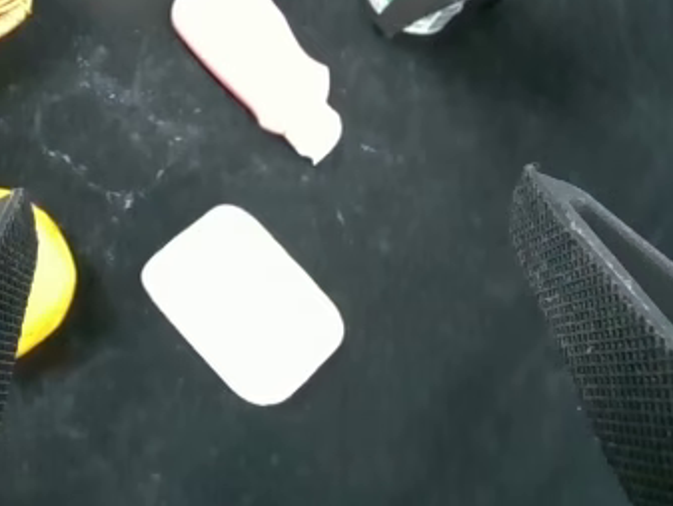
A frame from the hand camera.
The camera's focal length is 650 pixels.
Q: Which sits closer to the camera, the point at 456,301 or the point at 116,269, in this frame?
A: the point at 116,269
Q: So how far away from us is the point at 418,3 in this picture? No need to be exact.
A: 37 cm
Q: Tell me the distance from the camera to the point at 442,115. No need to be exact.
A: 40 cm
Q: Distance from the point at 418,3 to the point at 456,301? No need to be exact.
A: 17 cm
Q: Which has the lower depth value, the point at 248,19 or the point at 6,169?
A: the point at 6,169
